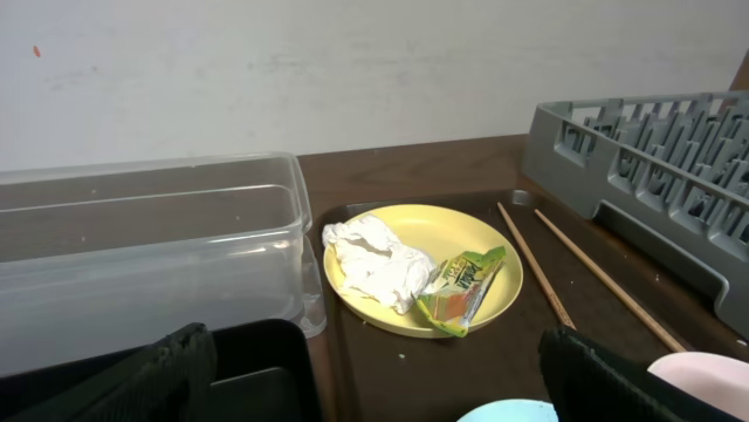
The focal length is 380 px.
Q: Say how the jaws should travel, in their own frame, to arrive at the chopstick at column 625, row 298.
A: 8.8 inches to the right / 5.8 inches down / 7.9 inches forward.
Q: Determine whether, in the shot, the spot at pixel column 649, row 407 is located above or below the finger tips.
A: Below.
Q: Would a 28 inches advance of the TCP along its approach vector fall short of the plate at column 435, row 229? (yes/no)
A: No.
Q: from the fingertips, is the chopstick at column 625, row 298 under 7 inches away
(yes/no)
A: No.
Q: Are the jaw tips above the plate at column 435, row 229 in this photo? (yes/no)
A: No.
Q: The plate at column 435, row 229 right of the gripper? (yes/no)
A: Yes.
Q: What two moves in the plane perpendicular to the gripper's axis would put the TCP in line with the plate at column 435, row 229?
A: 2.6 inches to the right / 5.2 inches down.
